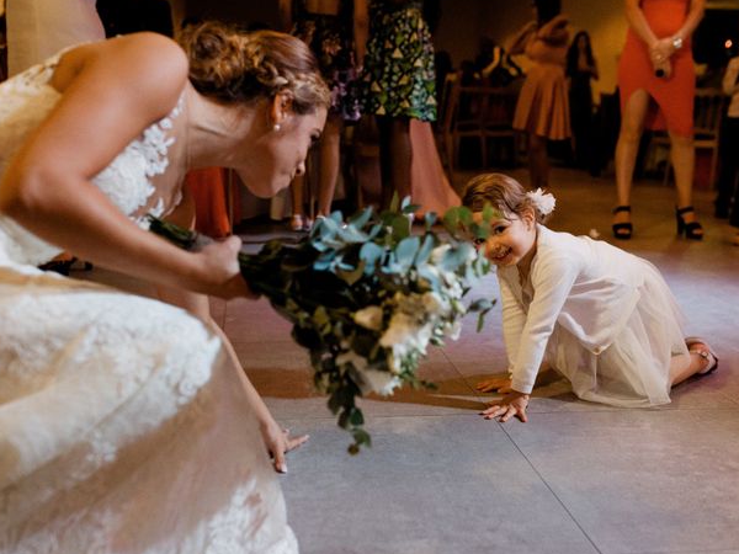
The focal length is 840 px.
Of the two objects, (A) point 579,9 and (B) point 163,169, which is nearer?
(B) point 163,169

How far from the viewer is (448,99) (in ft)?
28.1

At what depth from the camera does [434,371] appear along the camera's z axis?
9.68ft

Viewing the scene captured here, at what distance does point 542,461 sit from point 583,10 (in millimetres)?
11739

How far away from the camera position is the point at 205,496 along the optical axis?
138 cm

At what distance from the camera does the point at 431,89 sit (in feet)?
16.2

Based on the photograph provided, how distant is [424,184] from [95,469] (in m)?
5.04

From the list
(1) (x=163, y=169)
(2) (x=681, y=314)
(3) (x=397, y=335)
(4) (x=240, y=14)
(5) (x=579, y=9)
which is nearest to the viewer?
(3) (x=397, y=335)

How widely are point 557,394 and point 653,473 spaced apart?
61 cm

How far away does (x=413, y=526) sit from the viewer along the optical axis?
1864mm

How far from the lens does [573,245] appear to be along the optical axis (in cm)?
255

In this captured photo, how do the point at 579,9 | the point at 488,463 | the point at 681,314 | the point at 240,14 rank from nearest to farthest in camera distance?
1. the point at 488,463
2. the point at 681,314
3. the point at 240,14
4. the point at 579,9

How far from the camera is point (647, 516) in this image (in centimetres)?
192

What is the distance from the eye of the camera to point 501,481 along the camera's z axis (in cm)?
209

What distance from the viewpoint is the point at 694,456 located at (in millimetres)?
2254

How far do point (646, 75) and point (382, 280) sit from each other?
13.9ft

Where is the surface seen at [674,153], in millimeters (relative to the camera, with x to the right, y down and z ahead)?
(1889, -767, 5207)

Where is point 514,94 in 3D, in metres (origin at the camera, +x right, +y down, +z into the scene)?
(1.87, -2.36, 10.86)

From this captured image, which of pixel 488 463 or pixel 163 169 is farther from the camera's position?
pixel 488 463

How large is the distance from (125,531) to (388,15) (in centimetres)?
394

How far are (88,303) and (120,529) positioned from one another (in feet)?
1.20

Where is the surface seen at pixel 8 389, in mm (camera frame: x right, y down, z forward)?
(-577, 180, 1345)

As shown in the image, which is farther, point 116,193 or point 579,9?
point 579,9
